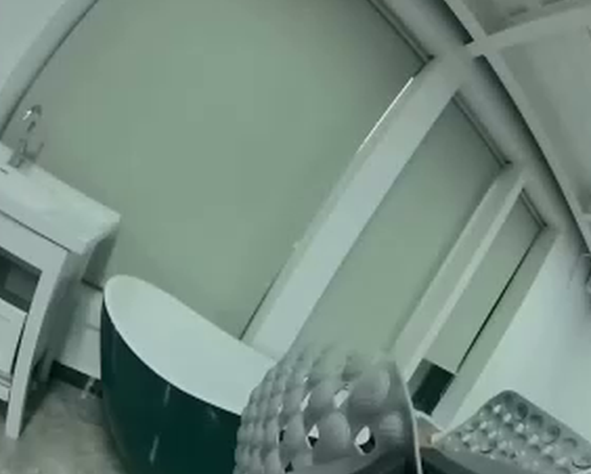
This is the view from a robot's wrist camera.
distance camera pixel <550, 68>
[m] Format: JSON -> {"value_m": 1.49}
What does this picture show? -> It shows a tilted view of a room with a freestanding tub, a white sink cabinet and covered windows, with grey textured gripper pads in the foreground.
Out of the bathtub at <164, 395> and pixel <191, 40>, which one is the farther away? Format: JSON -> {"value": "pixel <191, 40>"}
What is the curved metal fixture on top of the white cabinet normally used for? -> Running water into a sink
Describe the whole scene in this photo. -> A tilted wide-angle view shows a bathroom area with a freestanding tub that is dark outside and white inside, next to a white vanity with a faucet. Large windows covered by pale greenish blinds fill the wall behind, separated by white frames. Two grey gripper-like pads with bumpy, perforated surfaces reach in from the bottom of the view.
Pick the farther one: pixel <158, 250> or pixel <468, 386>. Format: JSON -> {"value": "pixel <468, 386>"}
